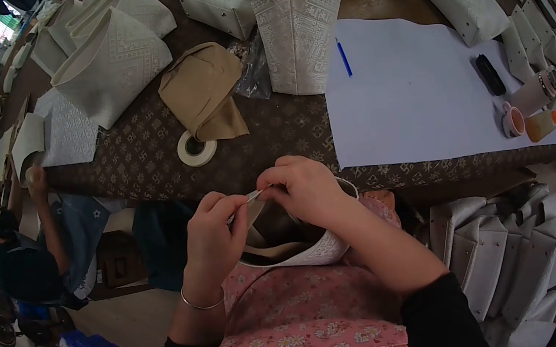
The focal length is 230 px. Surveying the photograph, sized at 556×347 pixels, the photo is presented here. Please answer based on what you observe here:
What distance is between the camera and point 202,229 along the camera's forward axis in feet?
0.809

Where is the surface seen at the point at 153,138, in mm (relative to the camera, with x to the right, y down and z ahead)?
(-257, -71, 417)

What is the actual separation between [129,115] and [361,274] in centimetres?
60.6

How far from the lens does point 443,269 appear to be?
0.773 ft

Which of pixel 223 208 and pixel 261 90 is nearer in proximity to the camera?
pixel 223 208

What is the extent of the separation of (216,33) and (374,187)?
1.579 feet

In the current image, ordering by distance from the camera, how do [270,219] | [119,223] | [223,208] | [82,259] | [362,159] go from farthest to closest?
[119,223] > [82,259] > [270,219] > [362,159] > [223,208]

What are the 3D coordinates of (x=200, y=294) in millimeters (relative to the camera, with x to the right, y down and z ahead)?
(-95, 155, 245)

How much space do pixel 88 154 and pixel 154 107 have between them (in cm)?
24.7

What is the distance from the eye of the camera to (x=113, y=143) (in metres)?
0.433

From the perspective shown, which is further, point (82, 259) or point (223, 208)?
point (82, 259)

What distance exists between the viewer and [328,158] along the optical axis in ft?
1.222

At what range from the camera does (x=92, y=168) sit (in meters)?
0.430

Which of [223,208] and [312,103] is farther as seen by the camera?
[312,103]

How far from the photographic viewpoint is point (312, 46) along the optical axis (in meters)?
0.275

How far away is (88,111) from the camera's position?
37.3cm

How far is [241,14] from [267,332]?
1.728 feet

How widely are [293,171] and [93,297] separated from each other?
1132 mm

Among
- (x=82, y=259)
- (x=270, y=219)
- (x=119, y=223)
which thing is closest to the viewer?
(x=270, y=219)

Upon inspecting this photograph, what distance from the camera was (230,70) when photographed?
13.49 inches

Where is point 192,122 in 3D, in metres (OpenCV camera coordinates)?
(-0.147, -0.088, 0.367)

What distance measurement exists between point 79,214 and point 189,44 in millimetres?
769

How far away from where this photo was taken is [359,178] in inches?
14.27
